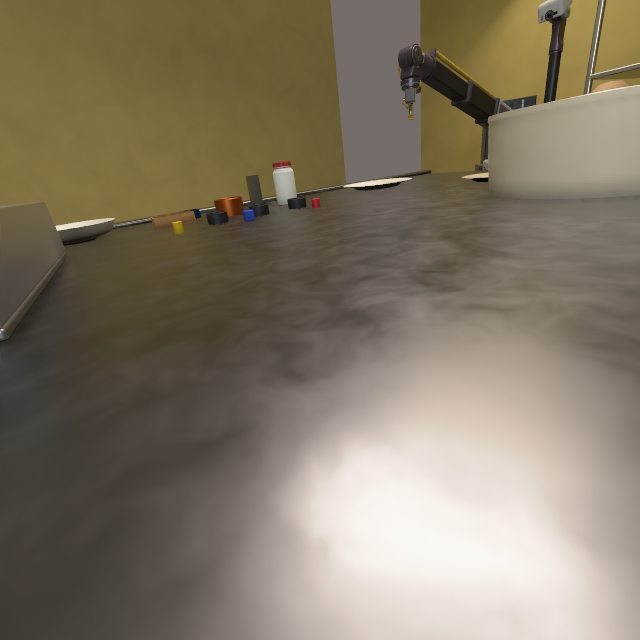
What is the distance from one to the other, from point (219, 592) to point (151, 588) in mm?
26

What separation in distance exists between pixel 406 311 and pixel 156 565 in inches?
9.77

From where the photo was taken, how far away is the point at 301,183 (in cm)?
442.4

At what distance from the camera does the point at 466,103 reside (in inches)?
58.06

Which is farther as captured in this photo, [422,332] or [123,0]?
[123,0]

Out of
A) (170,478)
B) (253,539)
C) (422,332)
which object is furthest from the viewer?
(422,332)

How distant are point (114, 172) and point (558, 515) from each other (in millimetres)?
4236

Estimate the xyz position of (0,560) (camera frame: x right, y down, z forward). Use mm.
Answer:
(-129, 97, 140)

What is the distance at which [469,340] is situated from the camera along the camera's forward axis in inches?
9.88

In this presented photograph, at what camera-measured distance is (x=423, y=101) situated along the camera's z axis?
3148 millimetres

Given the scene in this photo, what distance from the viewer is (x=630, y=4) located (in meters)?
1.846

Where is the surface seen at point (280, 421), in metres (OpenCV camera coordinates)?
(-0.022, 0.057, 0.196)

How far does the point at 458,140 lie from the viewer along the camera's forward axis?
9.716ft

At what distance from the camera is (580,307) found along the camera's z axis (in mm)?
276

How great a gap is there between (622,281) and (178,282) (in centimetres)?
51.0

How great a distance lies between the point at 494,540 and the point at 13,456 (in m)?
0.248

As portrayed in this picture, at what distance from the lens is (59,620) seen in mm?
118

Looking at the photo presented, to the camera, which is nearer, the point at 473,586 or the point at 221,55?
the point at 473,586

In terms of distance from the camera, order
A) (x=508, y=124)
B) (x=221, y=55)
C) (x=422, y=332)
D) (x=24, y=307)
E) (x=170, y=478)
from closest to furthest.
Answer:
(x=170, y=478) < (x=422, y=332) < (x=24, y=307) < (x=508, y=124) < (x=221, y=55)

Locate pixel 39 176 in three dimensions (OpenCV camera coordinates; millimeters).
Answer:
(-2578, -1319, 3186)

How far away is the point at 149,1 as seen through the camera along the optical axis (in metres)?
3.190

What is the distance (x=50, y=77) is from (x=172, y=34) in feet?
3.841

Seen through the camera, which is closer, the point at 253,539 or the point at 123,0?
the point at 253,539
